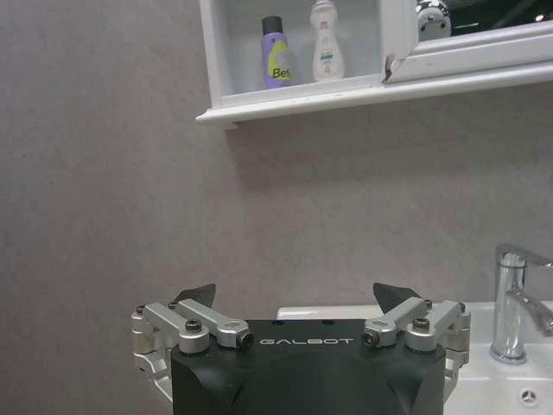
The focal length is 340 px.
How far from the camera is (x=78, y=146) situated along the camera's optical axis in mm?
626

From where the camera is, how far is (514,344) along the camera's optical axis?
467 mm

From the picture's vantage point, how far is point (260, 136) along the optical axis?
1.828 ft

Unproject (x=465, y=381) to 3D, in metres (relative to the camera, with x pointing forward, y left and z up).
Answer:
(0.443, -0.248, -0.227)

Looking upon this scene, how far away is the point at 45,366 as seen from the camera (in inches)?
28.32

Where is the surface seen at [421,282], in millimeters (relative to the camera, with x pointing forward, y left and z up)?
(553, -235, -117)

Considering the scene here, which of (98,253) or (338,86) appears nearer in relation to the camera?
(338,86)

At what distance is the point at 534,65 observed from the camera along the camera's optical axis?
38.9cm

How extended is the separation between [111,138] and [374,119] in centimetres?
46.1

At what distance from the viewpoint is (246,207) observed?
0.58 m

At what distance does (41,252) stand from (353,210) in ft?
2.04

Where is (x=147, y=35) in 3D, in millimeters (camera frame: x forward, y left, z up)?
(571, 224, 300)

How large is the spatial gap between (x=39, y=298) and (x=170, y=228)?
348 millimetres

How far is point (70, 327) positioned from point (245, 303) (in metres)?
0.39

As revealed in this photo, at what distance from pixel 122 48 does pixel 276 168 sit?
343mm

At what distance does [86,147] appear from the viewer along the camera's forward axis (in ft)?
2.04

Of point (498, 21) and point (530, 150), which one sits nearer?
point (498, 21)

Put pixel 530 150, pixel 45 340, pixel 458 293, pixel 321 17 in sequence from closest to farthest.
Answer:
1. pixel 321 17
2. pixel 530 150
3. pixel 458 293
4. pixel 45 340

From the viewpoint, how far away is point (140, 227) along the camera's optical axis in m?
0.62

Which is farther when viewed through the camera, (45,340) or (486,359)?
(45,340)

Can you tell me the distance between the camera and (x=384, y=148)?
524mm

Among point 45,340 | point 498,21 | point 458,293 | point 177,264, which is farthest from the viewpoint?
point 45,340

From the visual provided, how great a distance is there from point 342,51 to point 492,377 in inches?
19.84
